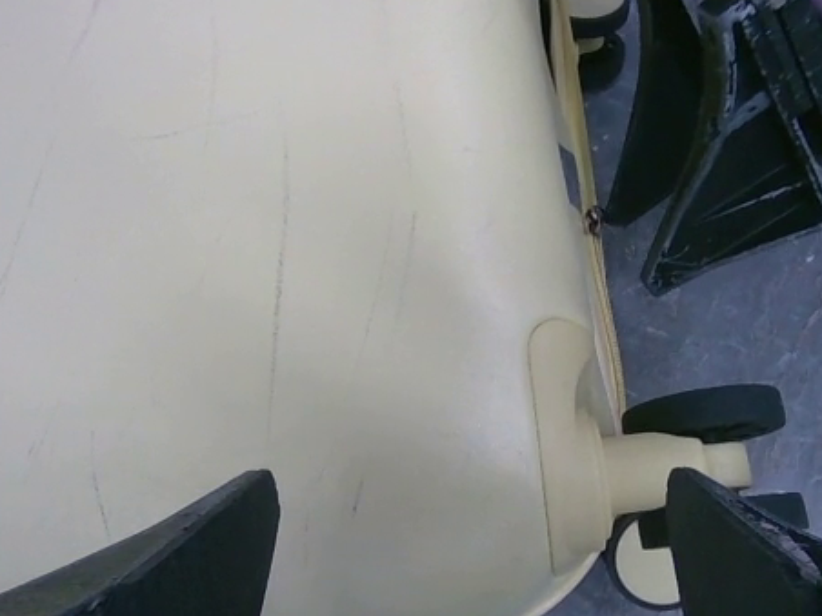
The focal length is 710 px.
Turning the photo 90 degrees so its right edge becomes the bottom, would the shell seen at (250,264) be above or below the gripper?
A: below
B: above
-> B: above
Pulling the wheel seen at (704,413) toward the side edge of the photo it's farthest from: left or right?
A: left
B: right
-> A: left
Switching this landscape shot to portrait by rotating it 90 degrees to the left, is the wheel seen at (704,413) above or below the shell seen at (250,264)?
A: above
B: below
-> A: above
